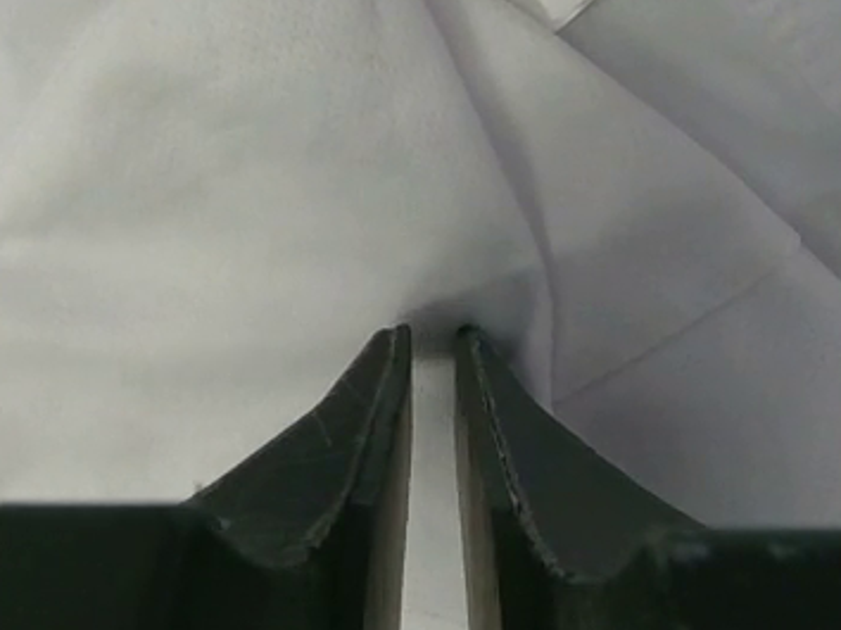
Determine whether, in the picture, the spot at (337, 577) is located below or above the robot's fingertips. below
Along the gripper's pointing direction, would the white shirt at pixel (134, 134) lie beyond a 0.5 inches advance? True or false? true
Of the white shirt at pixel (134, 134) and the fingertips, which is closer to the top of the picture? the white shirt at pixel (134, 134)
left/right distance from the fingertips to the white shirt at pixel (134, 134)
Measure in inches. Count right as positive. -1.9
